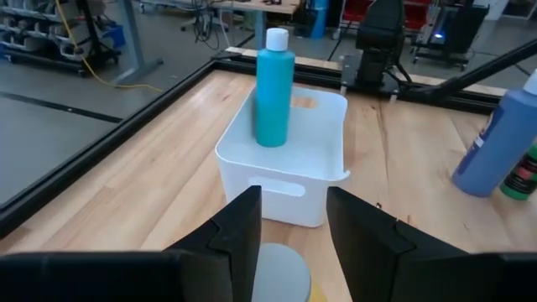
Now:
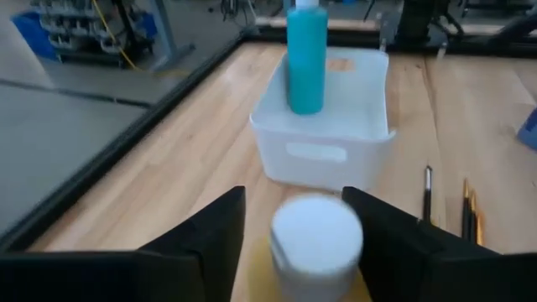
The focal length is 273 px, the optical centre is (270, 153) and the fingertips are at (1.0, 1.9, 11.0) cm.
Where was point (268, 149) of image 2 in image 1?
[231, 180]
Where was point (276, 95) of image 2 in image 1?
[242, 126]
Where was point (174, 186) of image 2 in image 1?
[131, 211]
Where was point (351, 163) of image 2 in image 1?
[309, 199]
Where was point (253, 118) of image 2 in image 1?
[218, 149]
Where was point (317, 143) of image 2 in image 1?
[279, 178]
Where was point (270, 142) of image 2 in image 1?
[234, 173]
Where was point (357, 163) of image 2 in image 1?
[314, 200]
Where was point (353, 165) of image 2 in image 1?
[310, 202]
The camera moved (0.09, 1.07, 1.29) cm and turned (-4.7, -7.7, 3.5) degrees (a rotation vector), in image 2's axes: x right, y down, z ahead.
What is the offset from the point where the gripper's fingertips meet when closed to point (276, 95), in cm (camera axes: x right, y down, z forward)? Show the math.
Match in image 1: (242, 126)
Lens distortion: small
With the camera's turn undone = (242, 126) rotated by (4.7, 7.7, -3.5) degrees = (276, 104)
Disparity in y = 104 - 95 = 9 px, too small to triangulate
Depth by eye ≈ 35.5 cm
Right of the camera = (x - centre x) × depth / focal length = (276 - 270) × 35.5 / 273 = 0.8 cm
Down from the camera = (y - centre y) × depth / focal length = (95 - 153) × 35.5 / 273 = -7.5 cm
From the fingertips = (right, down, depth) - fingertips = (0.8, -7.5, 35.5) - (1.0, 1.9, 11.0) = (-0.2, -9.4, 24.5) cm
Would closing now pinch that exact spot? no
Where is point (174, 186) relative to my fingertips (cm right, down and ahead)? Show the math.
Match in image 1: (131, 211)
Lens distortion: small
With the camera's turn undone = (131, 211) rotated by (4.7, 7.7, -3.5) degrees = (179, 192)
Disparity in y = 192 - 186 = 6 px, too small to triangulate
Depth by eye ≈ 31.6 cm
Right of the camera ≈ -11.3 cm
Down from the camera ≈ 3.9 cm
From the fingertips = (right, down, depth) - fingertips = (-11.3, 3.9, 31.6) - (1.0, 1.9, 11.0) = (-12.3, 2.0, 20.6) cm
Would closing now pinch that exact spot? no
